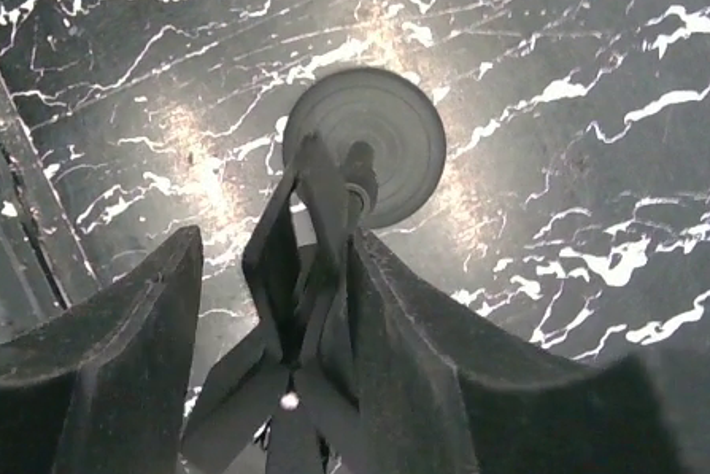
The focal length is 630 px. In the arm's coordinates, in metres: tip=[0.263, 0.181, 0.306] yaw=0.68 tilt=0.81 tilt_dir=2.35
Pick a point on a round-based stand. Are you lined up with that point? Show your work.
Round-based stand: at (364, 104)
Spot straight below the gripper: (317, 162)
Gap right in the picture ≈ 0.032 m
Gap up in the picture ≈ 0.041 m
Picture right, in the arm's axes = (cos(yaw), sin(yaw)) = (cos(0.68), sin(0.68)) = (0.778, 0.629)
Picture up, in the arm's axes = (-sin(yaw), cos(yaw)) = (-0.629, 0.778)
Move = gap right × picture right + gap up × picture up = 0.032 × (0.778, 0.629) + 0.041 × (-0.629, 0.778) = (-0.001, 0.052) m
New position = tip + move = (0.263, 0.181) + (-0.001, 0.052) = (0.262, 0.233) m
Length of the move = √((-0.001)² + 0.052²) = 0.052 m
Lined up (within 0.02 m)? 0.052 ≥ 0.02, so no
